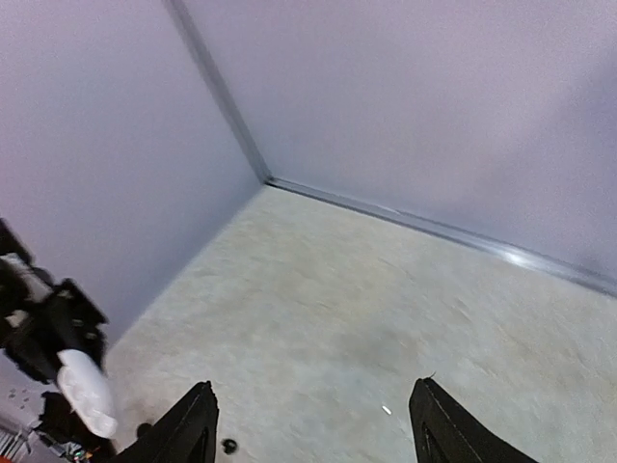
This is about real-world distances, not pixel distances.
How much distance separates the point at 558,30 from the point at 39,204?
88.4cm

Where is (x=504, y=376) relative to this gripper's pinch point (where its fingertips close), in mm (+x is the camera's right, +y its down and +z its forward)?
(266, 148, 273)

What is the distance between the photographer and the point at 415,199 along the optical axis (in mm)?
604

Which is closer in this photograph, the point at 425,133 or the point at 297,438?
the point at 297,438

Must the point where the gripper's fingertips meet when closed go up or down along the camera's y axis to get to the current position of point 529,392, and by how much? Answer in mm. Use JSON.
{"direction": "down", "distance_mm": 164}

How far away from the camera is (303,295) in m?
0.59

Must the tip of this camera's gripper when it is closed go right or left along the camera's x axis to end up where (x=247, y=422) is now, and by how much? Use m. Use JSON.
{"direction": "left", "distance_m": 0.099}

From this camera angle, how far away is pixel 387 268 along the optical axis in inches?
22.28

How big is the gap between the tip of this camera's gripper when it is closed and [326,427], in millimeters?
390

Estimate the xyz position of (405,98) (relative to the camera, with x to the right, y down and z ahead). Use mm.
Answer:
(144, -198, 456)

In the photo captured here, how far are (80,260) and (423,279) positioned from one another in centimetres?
70.9

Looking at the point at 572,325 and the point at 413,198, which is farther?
the point at 413,198

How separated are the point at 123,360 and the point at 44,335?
0.49 meters

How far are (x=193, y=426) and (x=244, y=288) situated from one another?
0.59 meters

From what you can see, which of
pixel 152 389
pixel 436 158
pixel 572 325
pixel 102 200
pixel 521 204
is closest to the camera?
pixel 572 325

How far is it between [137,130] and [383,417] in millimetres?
722

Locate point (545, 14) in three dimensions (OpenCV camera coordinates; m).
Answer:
(0.251, -0.229, 0.235)

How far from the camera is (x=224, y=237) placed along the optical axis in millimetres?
791

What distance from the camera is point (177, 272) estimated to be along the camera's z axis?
2.669 feet

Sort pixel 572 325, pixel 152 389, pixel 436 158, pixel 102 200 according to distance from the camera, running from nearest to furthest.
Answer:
pixel 572 325, pixel 436 158, pixel 152 389, pixel 102 200

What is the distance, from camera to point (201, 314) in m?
0.64

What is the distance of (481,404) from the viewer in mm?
354

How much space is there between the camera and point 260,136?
2.622 ft

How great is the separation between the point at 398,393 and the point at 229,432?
0.884 ft

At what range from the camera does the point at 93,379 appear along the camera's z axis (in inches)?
7.11

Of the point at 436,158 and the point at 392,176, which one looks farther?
the point at 392,176

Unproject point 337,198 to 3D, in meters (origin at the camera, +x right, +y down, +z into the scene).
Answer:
(0.064, -0.073, 0.747)
